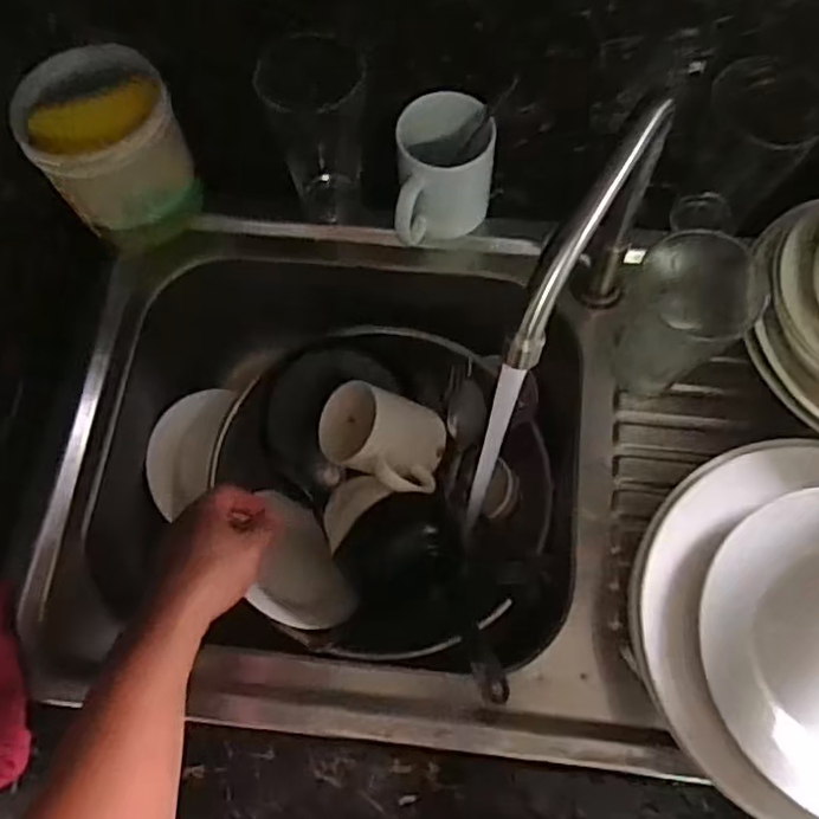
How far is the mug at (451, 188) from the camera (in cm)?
59.5
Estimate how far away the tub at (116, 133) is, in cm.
58.4
